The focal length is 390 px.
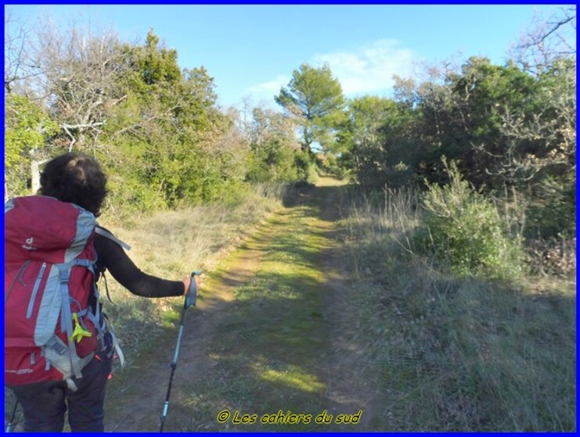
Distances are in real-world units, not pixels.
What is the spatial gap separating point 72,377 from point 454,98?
1247cm

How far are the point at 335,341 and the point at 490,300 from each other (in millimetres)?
1925

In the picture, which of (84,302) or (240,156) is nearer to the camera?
(84,302)

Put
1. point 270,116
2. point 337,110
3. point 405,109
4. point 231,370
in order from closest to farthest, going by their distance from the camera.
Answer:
point 231,370
point 405,109
point 270,116
point 337,110

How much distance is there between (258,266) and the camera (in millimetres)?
8023

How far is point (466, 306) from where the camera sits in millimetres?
4559

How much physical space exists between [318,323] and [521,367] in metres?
2.49

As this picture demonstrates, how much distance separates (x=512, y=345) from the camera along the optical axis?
143 inches

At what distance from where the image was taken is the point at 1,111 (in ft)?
9.74

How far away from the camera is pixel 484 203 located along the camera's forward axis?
6.28 metres

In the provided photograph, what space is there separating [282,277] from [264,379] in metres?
3.40

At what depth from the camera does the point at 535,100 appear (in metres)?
8.59

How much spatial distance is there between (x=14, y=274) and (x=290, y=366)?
2.88 m

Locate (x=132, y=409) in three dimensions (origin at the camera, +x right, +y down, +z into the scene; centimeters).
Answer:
(-136, 165, 339)

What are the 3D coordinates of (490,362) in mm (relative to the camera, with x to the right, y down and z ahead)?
(1719, 1235, 3377)

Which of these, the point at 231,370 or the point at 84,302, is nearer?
the point at 84,302

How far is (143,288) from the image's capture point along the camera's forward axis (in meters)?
2.16

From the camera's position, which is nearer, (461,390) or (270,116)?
(461,390)

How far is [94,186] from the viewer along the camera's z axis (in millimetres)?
2150

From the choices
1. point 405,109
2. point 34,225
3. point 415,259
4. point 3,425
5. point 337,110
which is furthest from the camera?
point 337,110

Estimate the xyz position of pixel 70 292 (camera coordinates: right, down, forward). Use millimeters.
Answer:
(-1039, 353, 1866)

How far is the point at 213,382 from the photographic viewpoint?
3779 millimetres

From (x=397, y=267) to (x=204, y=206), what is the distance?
31.8ft
